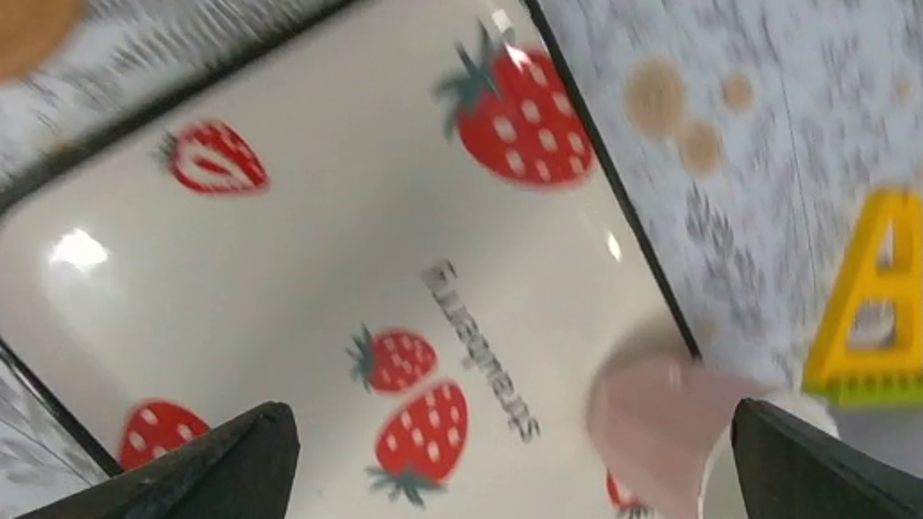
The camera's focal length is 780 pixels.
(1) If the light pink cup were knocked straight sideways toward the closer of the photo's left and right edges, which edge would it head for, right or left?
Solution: right
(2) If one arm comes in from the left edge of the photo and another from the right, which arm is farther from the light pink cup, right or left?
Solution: left
